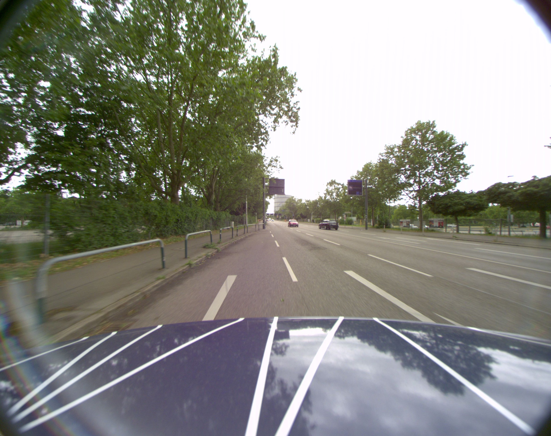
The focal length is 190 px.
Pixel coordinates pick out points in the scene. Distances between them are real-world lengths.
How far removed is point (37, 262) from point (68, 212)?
174 cm

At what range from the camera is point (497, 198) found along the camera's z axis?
50.3 ft

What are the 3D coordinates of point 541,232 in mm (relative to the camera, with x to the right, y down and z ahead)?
(19248, 917, 14051)

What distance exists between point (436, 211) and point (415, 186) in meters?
5.78

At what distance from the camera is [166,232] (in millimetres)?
12327

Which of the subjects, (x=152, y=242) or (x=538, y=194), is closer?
(x=152, y=242)

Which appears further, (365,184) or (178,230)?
(365,184)

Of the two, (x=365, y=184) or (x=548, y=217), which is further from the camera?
(x=365, y=184)

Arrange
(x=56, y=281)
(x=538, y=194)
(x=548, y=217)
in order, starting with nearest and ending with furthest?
(x=56, y=281) < (x=538, y=194) < (x=548, y=217)

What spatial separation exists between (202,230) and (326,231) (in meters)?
13.1

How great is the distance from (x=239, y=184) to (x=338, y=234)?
635 inches

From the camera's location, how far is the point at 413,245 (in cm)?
1123

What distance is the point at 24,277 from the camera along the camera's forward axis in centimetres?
485

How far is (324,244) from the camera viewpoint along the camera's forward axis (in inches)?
452

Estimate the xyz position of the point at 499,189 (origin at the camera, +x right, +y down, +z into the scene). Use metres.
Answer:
(17.71, -2.41, 15.39)

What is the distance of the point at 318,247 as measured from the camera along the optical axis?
10.2 meters

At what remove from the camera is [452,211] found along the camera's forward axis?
2021 centimetres

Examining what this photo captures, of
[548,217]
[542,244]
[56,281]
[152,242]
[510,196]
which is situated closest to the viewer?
[56,281]

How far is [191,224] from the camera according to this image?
1535 cm

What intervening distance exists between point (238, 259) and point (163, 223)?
647cm

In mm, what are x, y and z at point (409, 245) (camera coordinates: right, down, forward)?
(7564, 1433, 10994)

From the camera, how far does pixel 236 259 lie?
26.5 ft

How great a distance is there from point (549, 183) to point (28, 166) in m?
39.0
